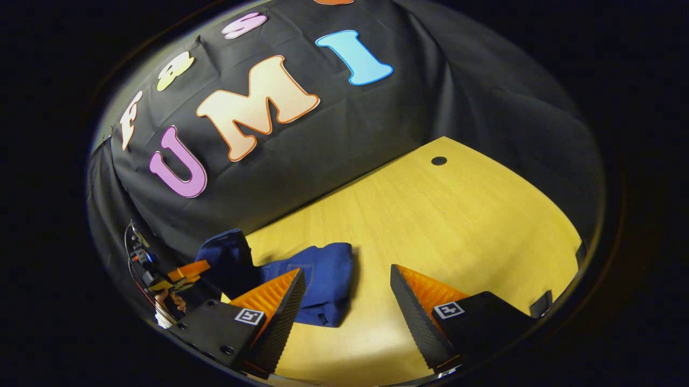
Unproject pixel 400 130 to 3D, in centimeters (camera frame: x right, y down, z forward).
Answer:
(21.8, -29.9, 60.7)

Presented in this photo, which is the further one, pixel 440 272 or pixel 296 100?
pixel 296 100

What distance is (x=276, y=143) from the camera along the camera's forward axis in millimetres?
556

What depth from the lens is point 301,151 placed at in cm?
59.4

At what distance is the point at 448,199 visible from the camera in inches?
15.91

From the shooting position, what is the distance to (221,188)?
1.928ft

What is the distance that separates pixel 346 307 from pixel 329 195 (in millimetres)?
501

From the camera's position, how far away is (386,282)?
32.8cm

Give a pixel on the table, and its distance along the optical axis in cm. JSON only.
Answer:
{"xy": [430, 215], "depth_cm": 40.3}

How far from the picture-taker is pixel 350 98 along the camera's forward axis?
1.689 ft

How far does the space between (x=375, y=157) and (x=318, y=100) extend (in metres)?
0.331

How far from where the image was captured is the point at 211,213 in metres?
0.630

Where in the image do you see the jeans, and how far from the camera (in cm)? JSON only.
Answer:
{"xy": [323, 279], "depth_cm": 34.5}

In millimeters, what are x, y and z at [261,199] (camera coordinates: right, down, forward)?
(-352, 9, 670)

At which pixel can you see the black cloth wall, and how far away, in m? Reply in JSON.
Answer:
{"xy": [323, 134], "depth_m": 0.575}

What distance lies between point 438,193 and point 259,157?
618mm

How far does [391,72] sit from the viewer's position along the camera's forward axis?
45.5cm

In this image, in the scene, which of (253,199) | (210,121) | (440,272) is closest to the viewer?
(440,272)

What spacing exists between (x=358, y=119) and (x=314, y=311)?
668 mm

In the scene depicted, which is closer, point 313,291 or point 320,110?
point 313,291
